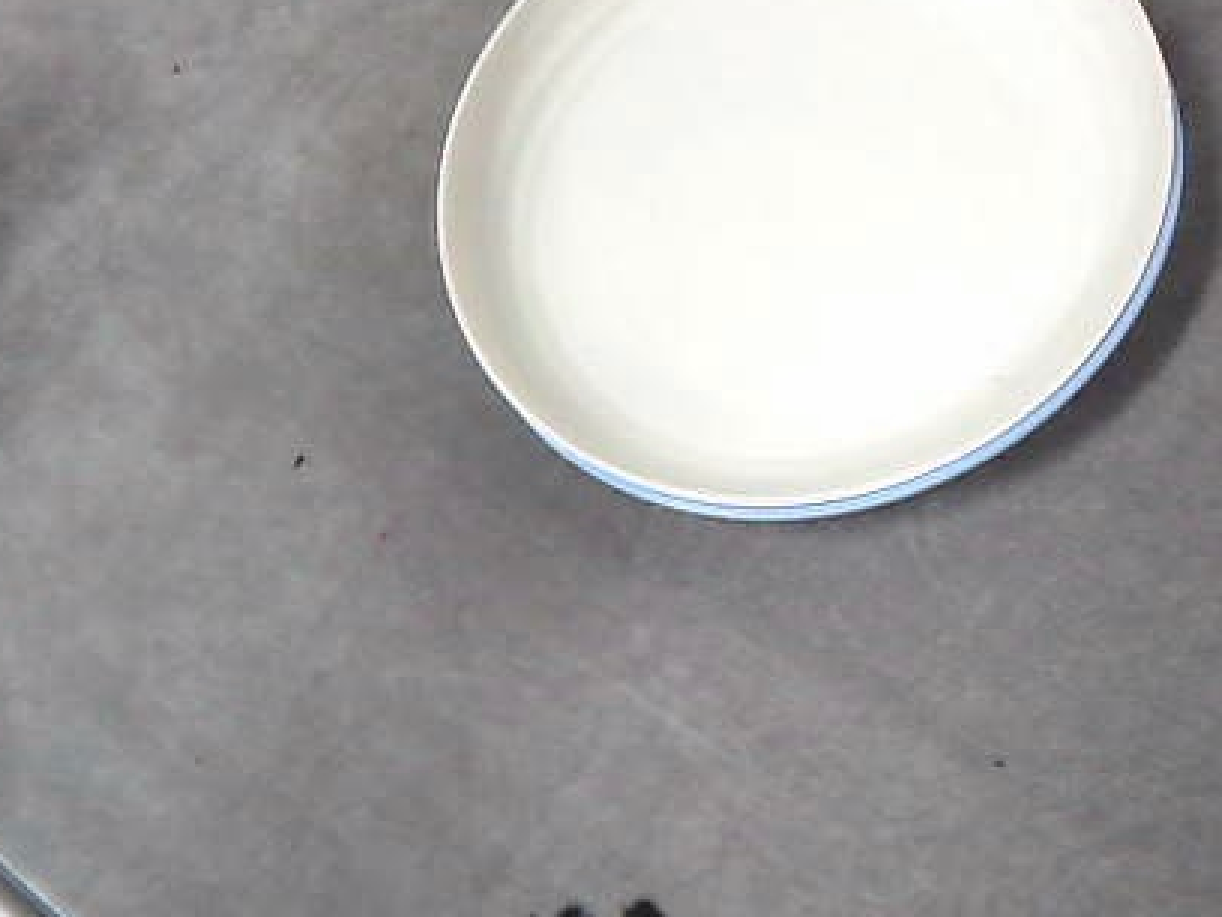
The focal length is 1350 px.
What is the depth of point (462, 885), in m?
0.367
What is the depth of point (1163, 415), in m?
0.355
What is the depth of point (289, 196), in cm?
46.7
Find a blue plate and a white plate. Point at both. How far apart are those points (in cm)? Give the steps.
Blue plate: at (1133, 304), depth ≈ 33.9 cm
White plate: at (804, 196), depth ≈ 40.1 cm
Difference in the image plane ≈ 8.7 cm
Depth difference = 40.1 − 33.9 = 6.2 cm
Total distance = √(difference in the image plane² + depth difference²) = √(8.7² + 6.2²) = 10.7 cm
